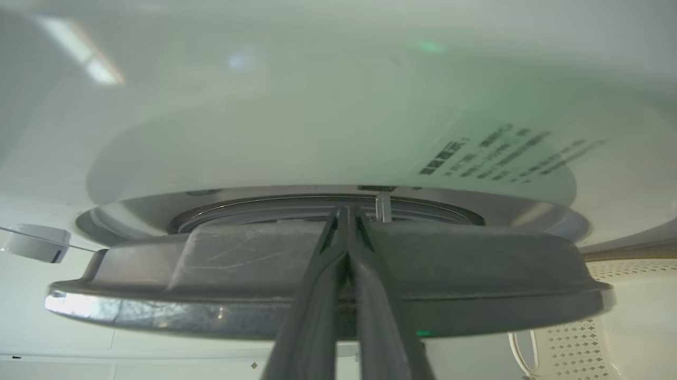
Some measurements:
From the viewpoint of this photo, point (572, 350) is 0.37m away.
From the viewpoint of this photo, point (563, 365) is 0.37m away.
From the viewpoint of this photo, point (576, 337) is 0.38m away.
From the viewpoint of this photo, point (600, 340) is 0.37m away.
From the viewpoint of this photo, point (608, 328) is 0.37m away.
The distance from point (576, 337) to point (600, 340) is 0.04m.
